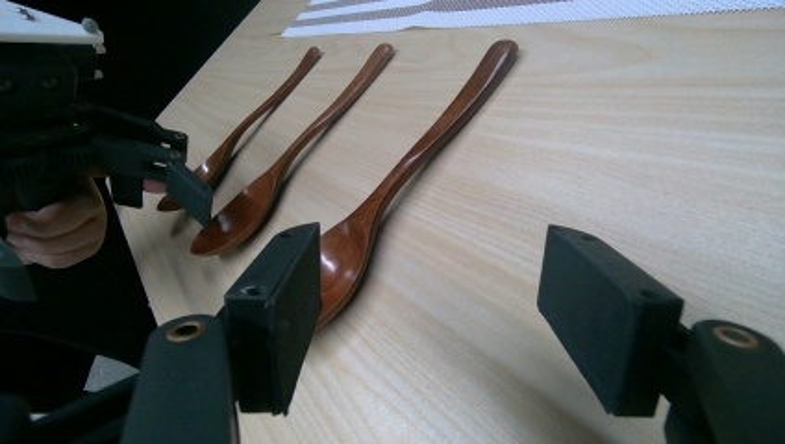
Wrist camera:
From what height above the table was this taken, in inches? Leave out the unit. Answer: 4.9
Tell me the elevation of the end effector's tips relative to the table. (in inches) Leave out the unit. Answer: 1.6
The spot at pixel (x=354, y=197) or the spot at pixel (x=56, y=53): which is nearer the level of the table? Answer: spot at pixel (x=354, y=197)
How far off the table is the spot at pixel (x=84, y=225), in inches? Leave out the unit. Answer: 2.3
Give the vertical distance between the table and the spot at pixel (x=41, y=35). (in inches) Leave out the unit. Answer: 5.2
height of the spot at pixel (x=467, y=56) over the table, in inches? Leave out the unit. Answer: 0.0
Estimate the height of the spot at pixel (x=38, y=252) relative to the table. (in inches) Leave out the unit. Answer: 2.6
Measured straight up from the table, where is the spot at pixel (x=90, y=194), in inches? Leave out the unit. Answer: 2.6
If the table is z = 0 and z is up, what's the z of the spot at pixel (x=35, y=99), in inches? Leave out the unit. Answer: 4.6
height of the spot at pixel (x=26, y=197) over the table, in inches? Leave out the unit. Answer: 3.6
